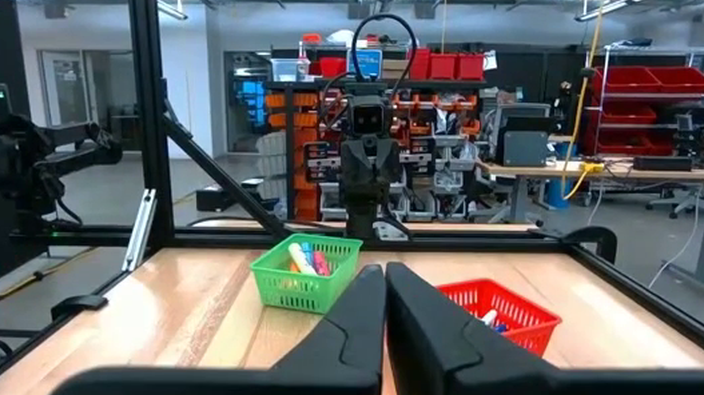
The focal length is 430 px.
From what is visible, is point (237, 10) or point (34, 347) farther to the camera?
point (237, 10)

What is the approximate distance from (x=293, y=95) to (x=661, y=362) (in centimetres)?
230.8

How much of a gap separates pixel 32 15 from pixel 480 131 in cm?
487.3

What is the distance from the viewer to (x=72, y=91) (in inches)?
183.08

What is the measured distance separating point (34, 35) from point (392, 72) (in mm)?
4421

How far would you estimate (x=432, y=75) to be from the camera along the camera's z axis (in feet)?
7.174

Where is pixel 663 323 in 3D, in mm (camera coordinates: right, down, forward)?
(373, 152, 526)

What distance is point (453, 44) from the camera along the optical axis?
4.646m

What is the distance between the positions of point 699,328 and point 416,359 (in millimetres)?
574

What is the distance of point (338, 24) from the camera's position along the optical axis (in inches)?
191.14

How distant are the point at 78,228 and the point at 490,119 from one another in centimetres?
205.1

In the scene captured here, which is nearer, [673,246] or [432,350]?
[432,350]

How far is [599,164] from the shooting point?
2234 millimetres

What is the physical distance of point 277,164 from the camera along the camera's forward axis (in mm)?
2699

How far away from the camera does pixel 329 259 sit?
628 millimetres

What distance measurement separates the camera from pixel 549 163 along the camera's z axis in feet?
7.509

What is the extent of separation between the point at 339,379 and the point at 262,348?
0.449 metres

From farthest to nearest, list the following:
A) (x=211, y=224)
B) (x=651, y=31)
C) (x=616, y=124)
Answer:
(x=651, y=31) → (x=616, y=124) → (x=211, y=224)

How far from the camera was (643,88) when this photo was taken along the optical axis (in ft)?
11.766

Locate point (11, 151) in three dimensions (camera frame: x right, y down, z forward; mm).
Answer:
(-532, -72, 654)

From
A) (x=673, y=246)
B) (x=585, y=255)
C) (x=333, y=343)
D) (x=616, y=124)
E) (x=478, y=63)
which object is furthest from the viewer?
(x=616, y=124)

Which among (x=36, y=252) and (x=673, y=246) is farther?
(x=673, y=246)

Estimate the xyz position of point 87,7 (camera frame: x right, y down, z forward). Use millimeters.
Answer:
(-2806, -2019, 4505)
